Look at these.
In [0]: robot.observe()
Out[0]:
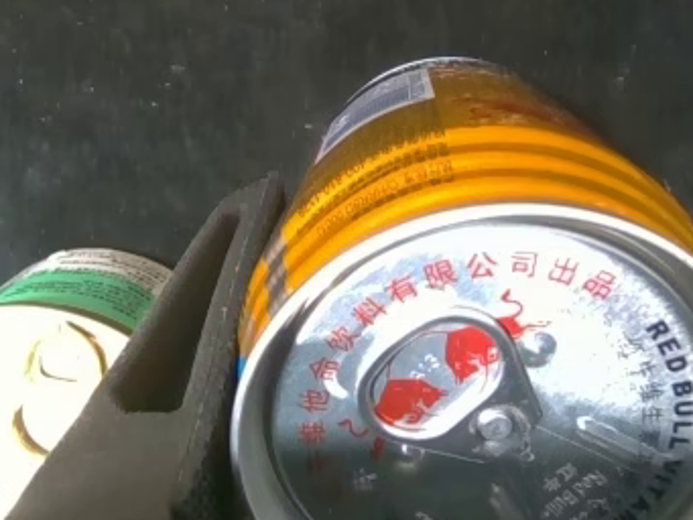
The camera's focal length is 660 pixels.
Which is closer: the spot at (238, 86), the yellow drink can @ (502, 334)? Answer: The yellow drink can @ (502, 334)
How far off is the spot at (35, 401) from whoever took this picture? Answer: Around 5.3 inches
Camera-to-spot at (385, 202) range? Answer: Around 3.2 inches
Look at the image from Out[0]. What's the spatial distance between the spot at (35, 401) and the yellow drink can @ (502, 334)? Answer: Around 3.8 inches
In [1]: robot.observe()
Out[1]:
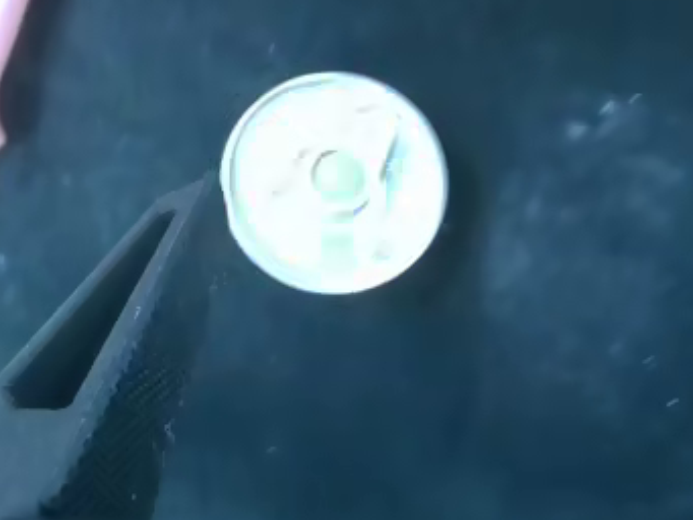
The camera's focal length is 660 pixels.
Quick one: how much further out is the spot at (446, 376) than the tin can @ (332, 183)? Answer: Around 1.9 inches
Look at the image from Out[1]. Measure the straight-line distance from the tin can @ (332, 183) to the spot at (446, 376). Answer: Around 3.6 inches
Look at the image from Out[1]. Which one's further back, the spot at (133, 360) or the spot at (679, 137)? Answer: The spot at (679, 137)
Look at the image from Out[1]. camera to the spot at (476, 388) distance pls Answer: Around 9.6 inches
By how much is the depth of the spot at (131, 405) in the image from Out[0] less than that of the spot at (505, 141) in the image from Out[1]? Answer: 5.0 inches
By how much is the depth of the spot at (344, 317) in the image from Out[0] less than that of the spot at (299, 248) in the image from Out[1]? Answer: 4.8 inches
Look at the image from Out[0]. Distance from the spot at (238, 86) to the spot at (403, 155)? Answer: Around 2.3 inches
